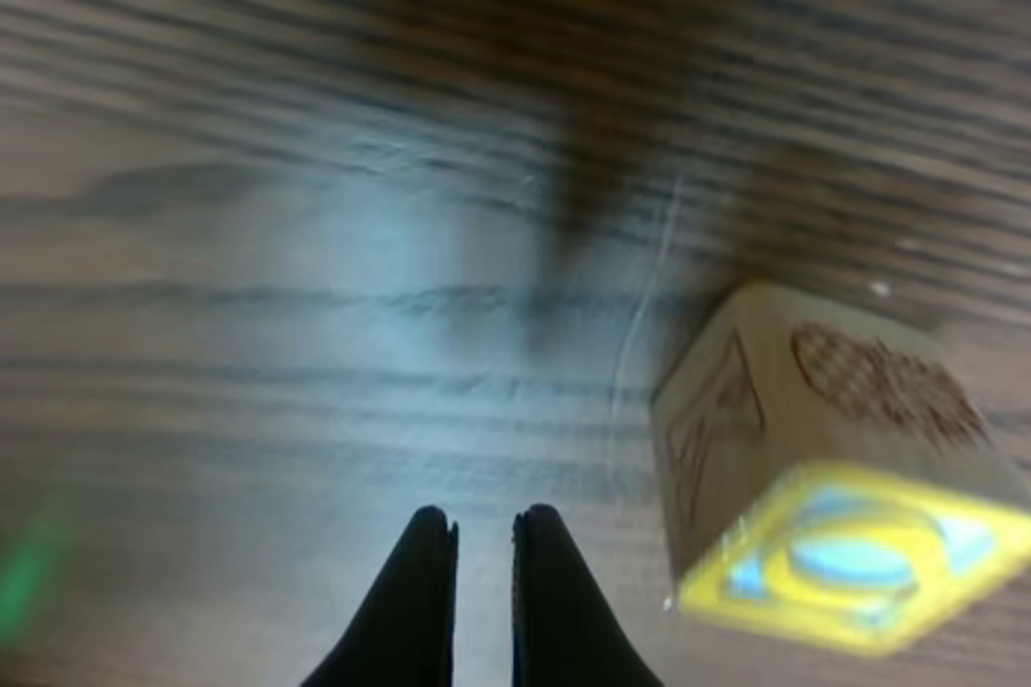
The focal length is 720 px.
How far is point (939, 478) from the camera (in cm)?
7.2
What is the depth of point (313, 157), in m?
0.09
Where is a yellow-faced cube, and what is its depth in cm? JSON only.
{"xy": [855, 520], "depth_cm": 7.4}
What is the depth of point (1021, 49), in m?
0.07
